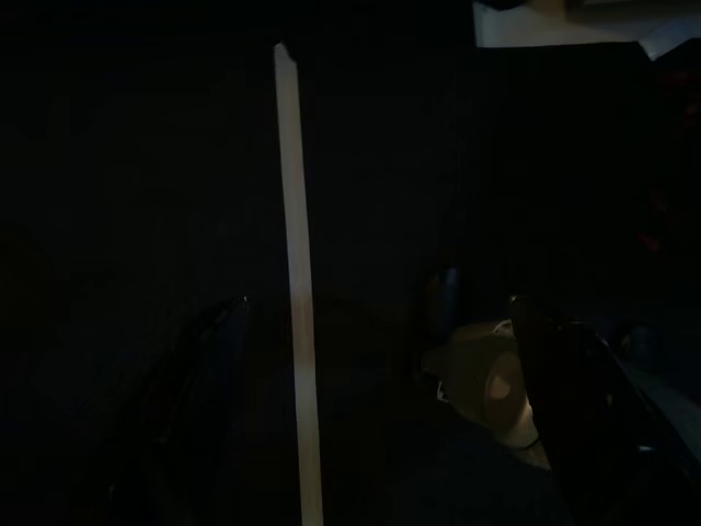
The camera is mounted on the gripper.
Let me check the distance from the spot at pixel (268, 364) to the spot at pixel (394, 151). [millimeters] 373 mm
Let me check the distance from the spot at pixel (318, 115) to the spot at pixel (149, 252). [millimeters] 332 mm
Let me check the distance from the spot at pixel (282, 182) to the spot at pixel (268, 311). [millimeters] 197 mm
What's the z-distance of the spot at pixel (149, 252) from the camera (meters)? 0.68 m
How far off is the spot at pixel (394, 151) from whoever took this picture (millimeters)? 674 mm
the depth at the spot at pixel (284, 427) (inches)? 26 in
